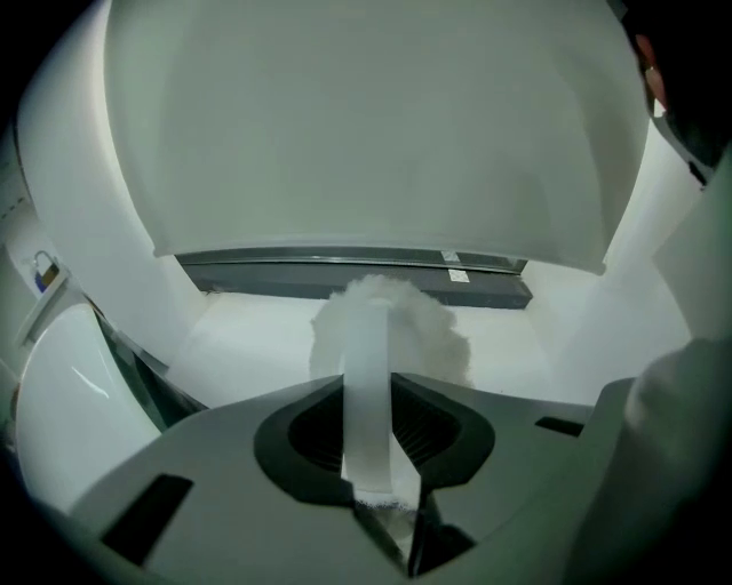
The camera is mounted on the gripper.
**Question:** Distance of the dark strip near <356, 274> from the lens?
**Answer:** Roughly 36.2 centimeters

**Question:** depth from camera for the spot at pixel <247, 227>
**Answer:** Roughly 39.3 centimeters

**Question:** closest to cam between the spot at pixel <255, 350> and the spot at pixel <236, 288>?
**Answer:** The spot at pixel <255, 350>

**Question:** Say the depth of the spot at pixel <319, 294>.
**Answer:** Roughly 36.3 centimeters

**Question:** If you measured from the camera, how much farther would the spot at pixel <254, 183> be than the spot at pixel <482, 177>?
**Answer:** Roughly 5.7 centimeters

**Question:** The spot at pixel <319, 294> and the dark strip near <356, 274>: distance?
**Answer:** Roughly 8.9 centimeters

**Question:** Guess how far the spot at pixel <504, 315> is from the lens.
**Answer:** Roughly 30.9 centimeters

